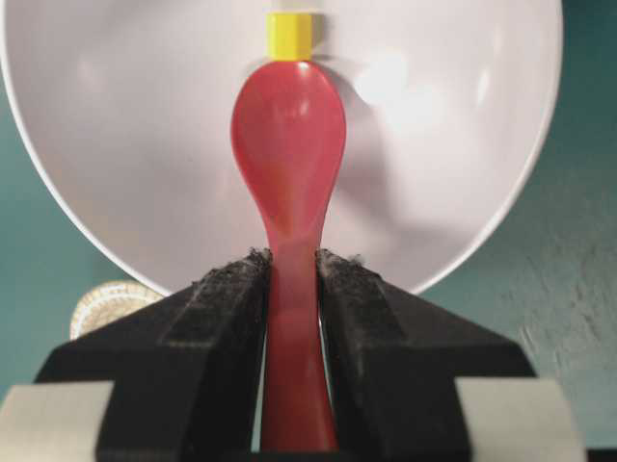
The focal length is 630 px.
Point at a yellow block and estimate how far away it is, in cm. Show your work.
Pixel: (288, 36)
Opposite edges: (268, 36), (311, 36)
Apparent size = 311 - 268 = 43 px
Actual size ≈ 1.5 cm
Distance = focal length * actual size / apparent size = 630 * 1.5 / 43 = 22.0 cm
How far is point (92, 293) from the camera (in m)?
0.255
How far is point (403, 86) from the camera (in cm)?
21.3
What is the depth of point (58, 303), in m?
0.296
